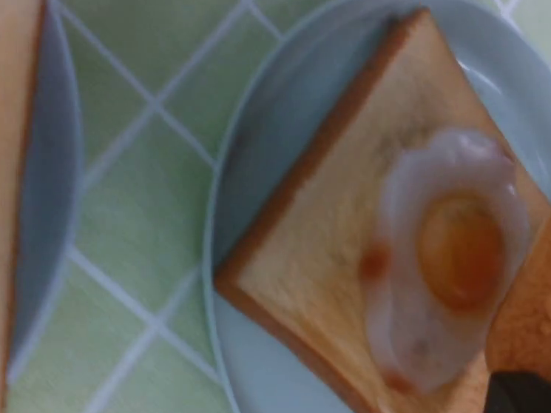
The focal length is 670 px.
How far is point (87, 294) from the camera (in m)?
0.179
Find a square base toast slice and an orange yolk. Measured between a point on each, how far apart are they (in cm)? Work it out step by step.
Square base toast slice: pixel (314, 277), depth ≈ 19.0 cm
Orange yolk: pixel (455, 256), depth ≈ 21.9 cm
Gap in the image plane ≈ 4.8 cm
Depth gap = 21.9 - 19.0 = 2.9 cm
Total distance = √(gap in the image plane² + depth gap²) = √(4.8² + 2.9²) = 5.6 cm
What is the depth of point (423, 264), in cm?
21.2
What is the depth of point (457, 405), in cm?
22.5
